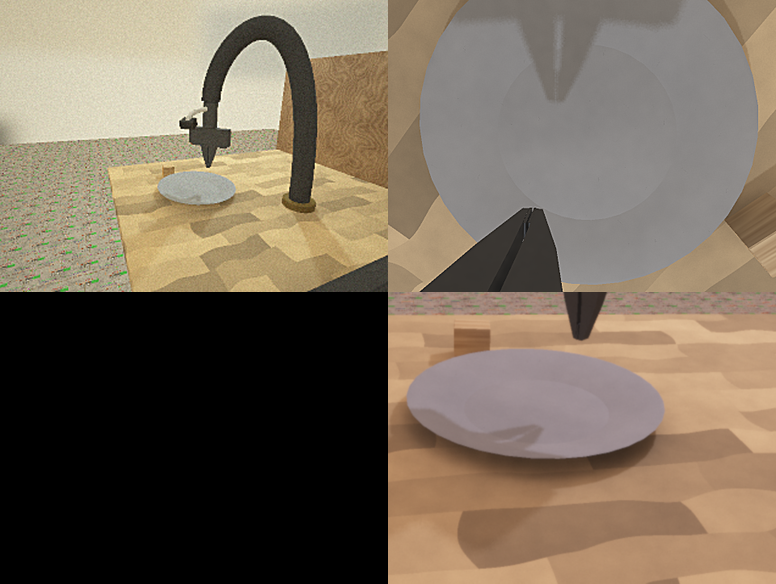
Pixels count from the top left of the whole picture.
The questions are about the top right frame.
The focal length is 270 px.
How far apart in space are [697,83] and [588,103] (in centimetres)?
8.1

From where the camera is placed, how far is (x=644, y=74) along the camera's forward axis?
200mm

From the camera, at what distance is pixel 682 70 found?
0.192 m

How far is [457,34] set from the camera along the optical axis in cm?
18.6

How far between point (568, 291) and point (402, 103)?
0.723 ft

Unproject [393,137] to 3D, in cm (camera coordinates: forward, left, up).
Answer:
(22.8, 15.6, 0.7)

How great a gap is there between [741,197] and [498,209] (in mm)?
205

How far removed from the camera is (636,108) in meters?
0.207

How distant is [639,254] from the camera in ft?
0.745

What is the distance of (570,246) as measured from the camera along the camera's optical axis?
0.233 meters

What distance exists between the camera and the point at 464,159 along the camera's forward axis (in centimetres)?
21.6

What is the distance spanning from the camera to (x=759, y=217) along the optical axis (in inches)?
8.16

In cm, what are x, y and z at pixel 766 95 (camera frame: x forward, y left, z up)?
(20.3, -14.0, 3.8)

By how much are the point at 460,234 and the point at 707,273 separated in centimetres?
22.9
